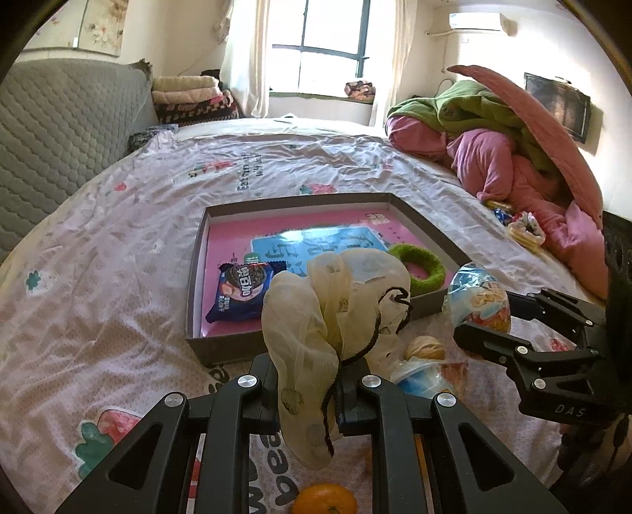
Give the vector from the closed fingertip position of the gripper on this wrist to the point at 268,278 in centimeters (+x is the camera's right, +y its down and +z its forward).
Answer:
(-3.9, -2.8, 8.4)

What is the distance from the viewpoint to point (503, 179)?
1.594ft

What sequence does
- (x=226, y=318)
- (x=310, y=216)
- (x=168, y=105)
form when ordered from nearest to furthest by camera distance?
(x=226, y=318) → (x=310, y=216) → (x=168, y=105)

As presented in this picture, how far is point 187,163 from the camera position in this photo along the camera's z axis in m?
0.524

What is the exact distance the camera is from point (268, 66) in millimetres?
1843

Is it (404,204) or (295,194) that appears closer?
(404,204)

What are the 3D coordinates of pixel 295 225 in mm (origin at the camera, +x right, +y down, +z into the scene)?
(-24, -65, 339)

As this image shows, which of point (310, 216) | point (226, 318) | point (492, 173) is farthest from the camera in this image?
point (492, 173)

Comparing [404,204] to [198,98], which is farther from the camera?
[198,98]

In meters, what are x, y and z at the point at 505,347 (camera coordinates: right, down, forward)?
(0.113, 0.045, 0.105)

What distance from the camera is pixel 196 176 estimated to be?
1.513ft

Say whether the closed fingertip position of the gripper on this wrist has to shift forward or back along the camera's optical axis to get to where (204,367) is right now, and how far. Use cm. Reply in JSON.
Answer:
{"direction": "forward", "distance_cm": 4.1}

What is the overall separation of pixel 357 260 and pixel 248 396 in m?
0.066

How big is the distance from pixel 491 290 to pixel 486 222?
38.1 cm

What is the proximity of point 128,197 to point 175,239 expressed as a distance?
23.8 cm

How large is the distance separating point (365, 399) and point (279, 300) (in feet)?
0.146

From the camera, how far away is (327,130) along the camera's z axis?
109.3cm

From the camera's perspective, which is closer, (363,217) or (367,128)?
(363,217)

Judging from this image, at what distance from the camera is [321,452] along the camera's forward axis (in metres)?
0.066

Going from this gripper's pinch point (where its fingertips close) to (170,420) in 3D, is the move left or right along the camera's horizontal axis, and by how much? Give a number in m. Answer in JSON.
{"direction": "left", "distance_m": 0.040}

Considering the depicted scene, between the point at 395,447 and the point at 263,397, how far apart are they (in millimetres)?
42

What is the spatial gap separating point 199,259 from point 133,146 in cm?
113.0

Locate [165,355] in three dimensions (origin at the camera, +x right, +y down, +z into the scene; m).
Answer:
(-0.126, 0.072, 0.172)

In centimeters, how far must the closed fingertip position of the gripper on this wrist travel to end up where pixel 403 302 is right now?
5.3

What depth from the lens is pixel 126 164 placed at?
53.5cm

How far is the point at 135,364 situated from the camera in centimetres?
15.7

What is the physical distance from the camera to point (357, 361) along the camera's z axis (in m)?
0.084
